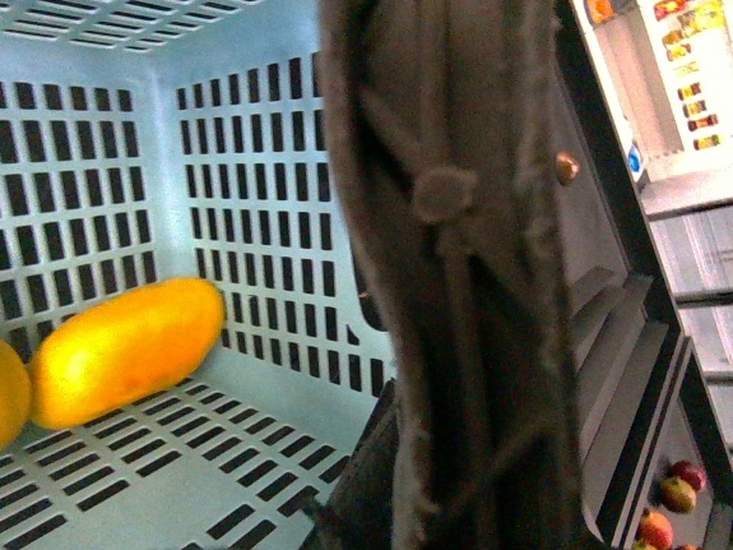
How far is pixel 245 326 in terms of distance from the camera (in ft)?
1.071

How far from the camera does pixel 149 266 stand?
1.076 ft

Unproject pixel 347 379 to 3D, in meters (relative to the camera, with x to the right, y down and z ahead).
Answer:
(-0.011, 0.060, 0.291)

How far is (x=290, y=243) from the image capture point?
0.294 meters

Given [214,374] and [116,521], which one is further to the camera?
[214,374]

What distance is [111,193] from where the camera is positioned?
0.310 metres

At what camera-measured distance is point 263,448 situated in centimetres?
27.8

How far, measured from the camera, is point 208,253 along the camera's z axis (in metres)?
0.332

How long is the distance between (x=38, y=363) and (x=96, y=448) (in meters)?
0.055

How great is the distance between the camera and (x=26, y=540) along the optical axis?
21.7cm

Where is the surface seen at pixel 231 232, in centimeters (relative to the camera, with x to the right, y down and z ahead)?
(-8.3, -2.6, 31.5)

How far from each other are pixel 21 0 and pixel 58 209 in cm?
10.9

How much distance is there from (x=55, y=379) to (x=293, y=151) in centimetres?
17.6

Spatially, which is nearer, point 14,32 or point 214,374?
point 14,32

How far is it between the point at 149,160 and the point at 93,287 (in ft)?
0.287

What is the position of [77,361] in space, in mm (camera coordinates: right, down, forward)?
(-155, 46, 271)

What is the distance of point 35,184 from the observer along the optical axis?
27.8 cm

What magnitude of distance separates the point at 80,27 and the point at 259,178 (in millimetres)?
112

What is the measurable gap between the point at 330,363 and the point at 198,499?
9.9cm

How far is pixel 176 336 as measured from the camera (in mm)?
308
